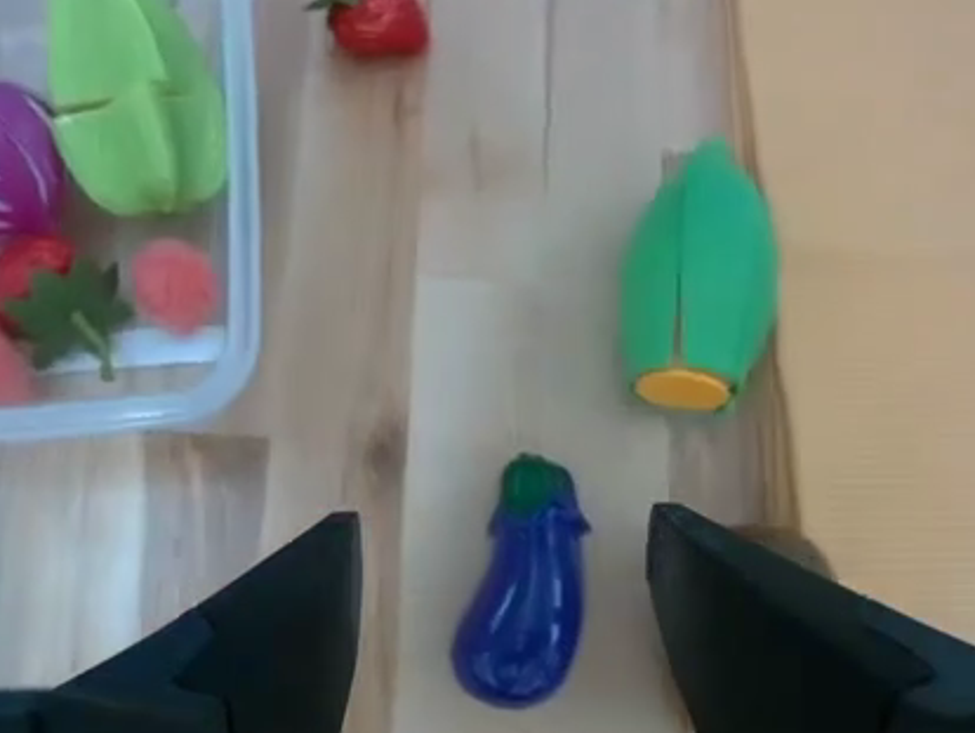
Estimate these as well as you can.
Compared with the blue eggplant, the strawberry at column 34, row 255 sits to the left in the photo.
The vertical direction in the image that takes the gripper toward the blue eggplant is down.
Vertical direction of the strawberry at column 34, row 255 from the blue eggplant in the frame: up
